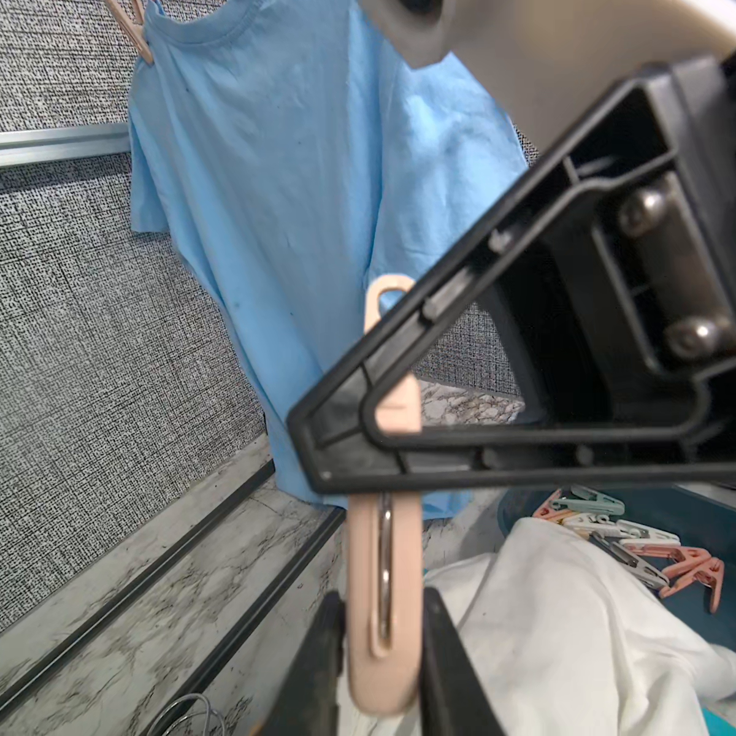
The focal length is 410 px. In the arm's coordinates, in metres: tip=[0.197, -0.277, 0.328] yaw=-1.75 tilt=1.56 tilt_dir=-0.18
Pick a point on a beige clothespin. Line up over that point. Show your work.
Beige clothespin: pixel (396, 627)
Going straight down, the gripper lands at: (371, 608)
Gap right in the image ≈ 0.007 m
Gap up in the image ≈ -0.016 m
Image right, in the arm's axes = (cos(yaw), sin(yaw)) = (cos(-1.75), sin(-1.75)) = (-0.178, -0.984)
Image up, in the arm's axes = (-sin(yaw), cos(yaw)) = (0.984, -0.178)
Move = gap right × image right + gap up × image up = 0.007 × (-0.178, -0.984) + (-0.016) × (0.984, -0.178) = (-0.017, -0.004) m
Goal = tip + move = (0.197, -0.277) + (-0.017, -0.004) = (0.180, -0.281) m
Distance to move = √((-0.017)² + (-0.004)²) = 0.017 m
Lined up before moving (within 0.02 m)? 0.017 < 0.02, so yes
